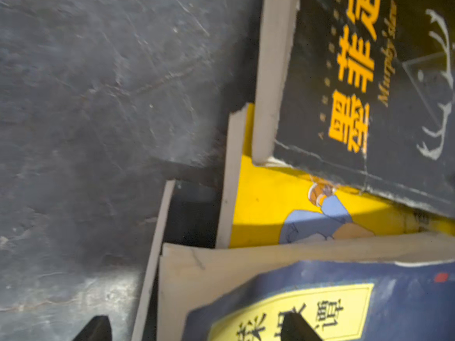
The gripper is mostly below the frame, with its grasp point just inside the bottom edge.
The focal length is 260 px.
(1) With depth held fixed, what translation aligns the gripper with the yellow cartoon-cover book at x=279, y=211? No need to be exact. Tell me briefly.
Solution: Move the gripper 45 millimeters right and 16 millimeters up.
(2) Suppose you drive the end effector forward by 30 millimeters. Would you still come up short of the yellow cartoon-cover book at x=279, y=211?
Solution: Yes.
